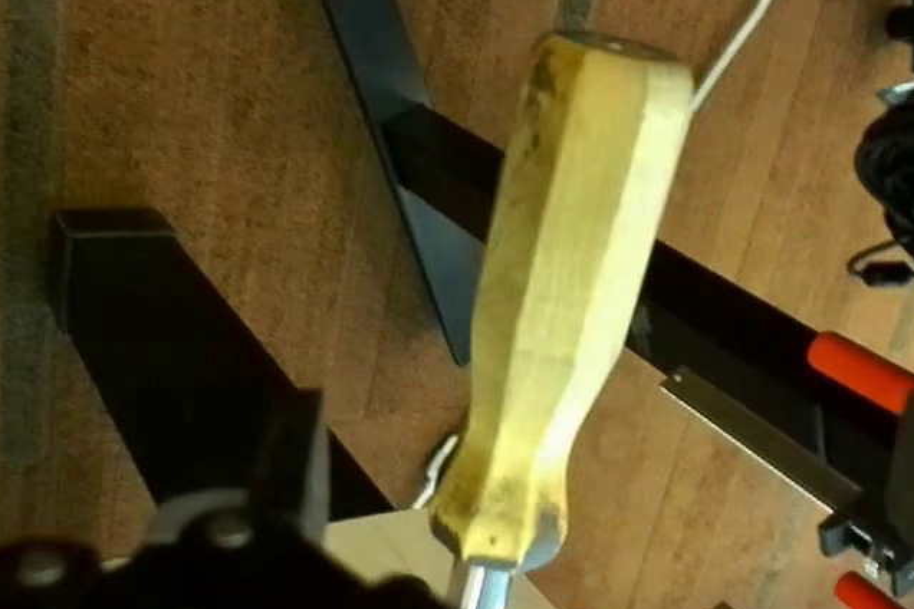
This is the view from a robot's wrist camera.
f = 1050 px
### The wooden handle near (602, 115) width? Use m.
Just about 0.033 meters.

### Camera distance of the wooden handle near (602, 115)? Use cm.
I'd say 20.4 centimeters.

